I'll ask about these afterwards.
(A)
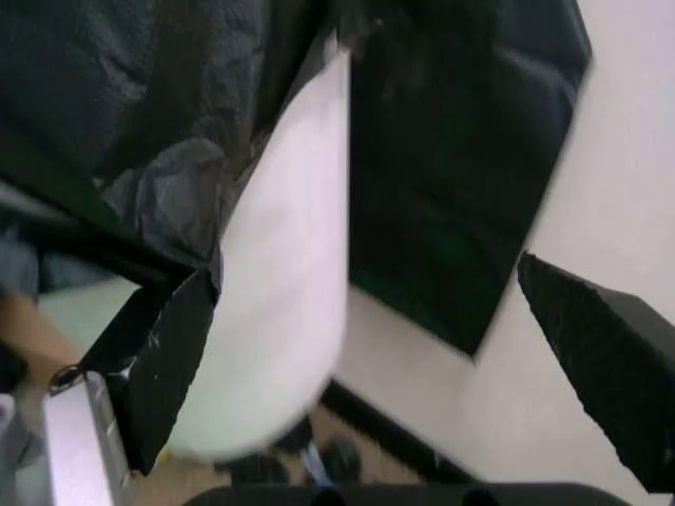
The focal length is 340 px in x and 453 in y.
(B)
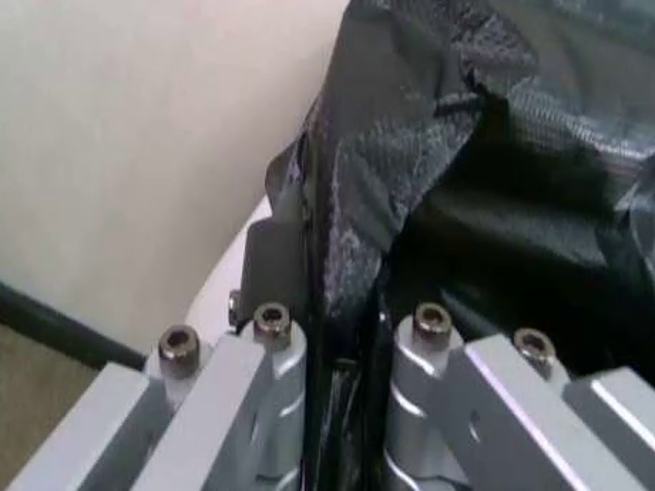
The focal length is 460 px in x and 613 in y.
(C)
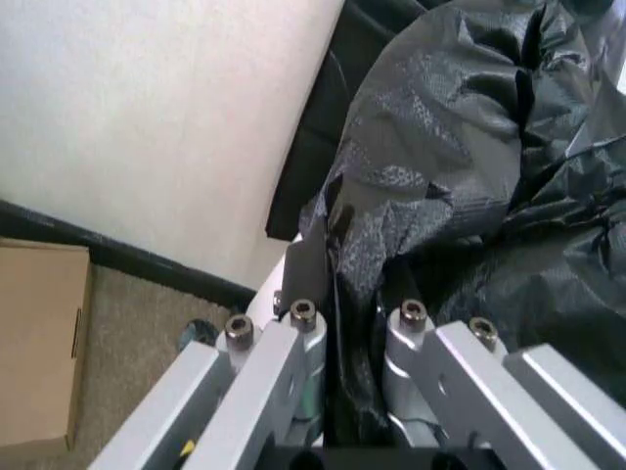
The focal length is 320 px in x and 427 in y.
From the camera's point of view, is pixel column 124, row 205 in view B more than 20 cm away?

yes

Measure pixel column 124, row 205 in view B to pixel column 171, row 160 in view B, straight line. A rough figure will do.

They're about 7 cm apart.

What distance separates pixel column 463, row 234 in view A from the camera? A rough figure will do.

Pixel column 463, row 234 in view A sits about 37 cm away.

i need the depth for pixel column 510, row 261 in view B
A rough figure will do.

Approximately 13 cm.

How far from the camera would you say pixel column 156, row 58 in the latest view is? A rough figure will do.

Around 31 cm.

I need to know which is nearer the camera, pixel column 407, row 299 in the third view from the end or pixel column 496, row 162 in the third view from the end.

It looks like pixel column 496, row 162 in the third view from the end is nearer.

